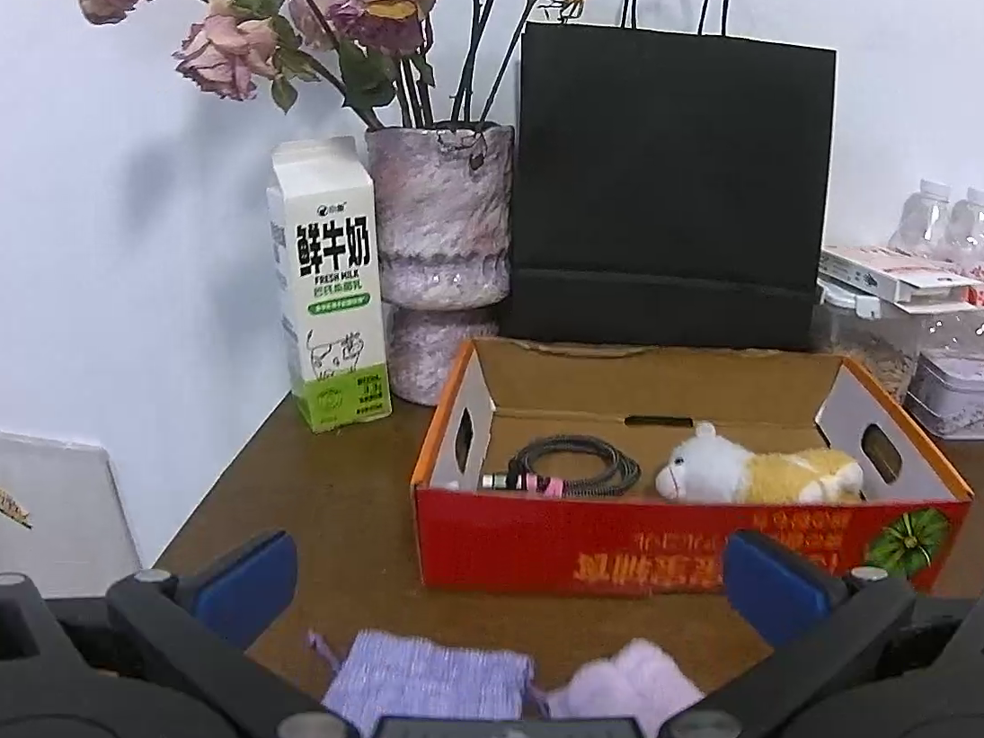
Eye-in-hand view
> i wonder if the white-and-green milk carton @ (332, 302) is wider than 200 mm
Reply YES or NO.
NO
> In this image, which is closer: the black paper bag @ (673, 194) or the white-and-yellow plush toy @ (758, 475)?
It looks like the white-and-yellow plush toy is nearer.
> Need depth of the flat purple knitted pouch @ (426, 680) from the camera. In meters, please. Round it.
Somewhere near 0.29 m.
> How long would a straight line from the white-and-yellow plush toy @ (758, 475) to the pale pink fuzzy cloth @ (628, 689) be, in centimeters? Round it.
Somewhere around 18 cm.
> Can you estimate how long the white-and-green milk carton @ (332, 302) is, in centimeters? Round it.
Best guess, 23 cm.
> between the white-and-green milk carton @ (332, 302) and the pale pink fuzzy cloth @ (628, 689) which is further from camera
Probably the white-and-green milk carton.
